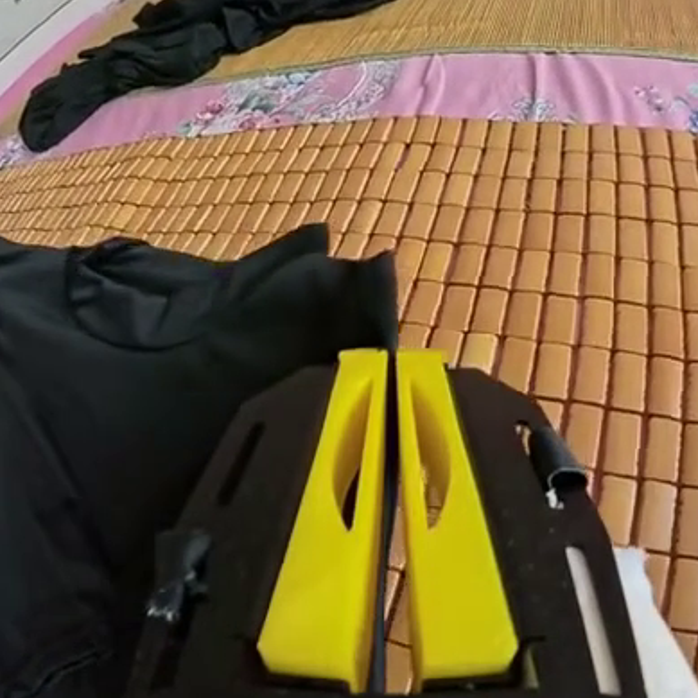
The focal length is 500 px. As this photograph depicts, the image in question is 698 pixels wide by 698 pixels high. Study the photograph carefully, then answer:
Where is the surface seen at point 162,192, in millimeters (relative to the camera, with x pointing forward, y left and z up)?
(519, 206, 170)

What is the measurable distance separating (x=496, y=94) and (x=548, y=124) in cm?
7.4

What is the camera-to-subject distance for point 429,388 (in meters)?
0.101

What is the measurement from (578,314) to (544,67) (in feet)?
1.002

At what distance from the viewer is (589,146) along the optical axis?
0.368m

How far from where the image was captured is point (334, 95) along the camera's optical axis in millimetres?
515

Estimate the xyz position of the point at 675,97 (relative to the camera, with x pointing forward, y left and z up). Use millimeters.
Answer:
(369, -297, 234)

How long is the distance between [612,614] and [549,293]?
0.914ft

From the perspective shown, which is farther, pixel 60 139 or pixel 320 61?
pixel 60 139

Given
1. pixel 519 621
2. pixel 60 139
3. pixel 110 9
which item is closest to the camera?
pixel 519 621

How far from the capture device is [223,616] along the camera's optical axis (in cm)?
6.2

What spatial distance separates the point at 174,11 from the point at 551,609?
94.2 centimetres

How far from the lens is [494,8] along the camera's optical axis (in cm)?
53.6

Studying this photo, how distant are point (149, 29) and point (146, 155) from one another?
0.337 metres

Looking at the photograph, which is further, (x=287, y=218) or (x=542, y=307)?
(x=287, y=218)

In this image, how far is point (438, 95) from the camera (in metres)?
0.458

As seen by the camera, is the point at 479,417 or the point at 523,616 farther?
the point at 479,417

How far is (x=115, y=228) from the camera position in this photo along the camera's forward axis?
1.667 feet

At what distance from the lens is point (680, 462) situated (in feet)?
0.764

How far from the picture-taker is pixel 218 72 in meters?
0.649

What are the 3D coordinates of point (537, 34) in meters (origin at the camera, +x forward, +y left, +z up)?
(0.477, -0.206, 0.354)

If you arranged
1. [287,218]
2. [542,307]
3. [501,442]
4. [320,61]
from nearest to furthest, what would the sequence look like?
[501,442] → [542,307] → [287,218] → [320,61]
